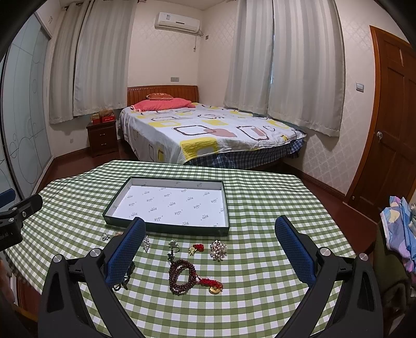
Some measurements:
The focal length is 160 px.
[request] Is pixel (280, 89) further back in the scene than the pearl cluster brooch located at (218, 249)? (Y/N)
[reply] Y
[request] Is pixel (235, 135) further back in the scene than pixel (133, 55)? (Y/N)
[reply] N
[request] Is pixel (290, 52) further back in the scene than pixel (206, 62)? (Y/N)
[reply] N
[request] Is pixel (187, 272) further back in the scene than pixel (324, 111)? (Y/N)
[reply] N
[request] Please compute the straight-line distance between pixel (206, 62) and the pearl cluster brooch located at (218, 249). In meters, please. No need to be exact.
[reply] 3.1 m
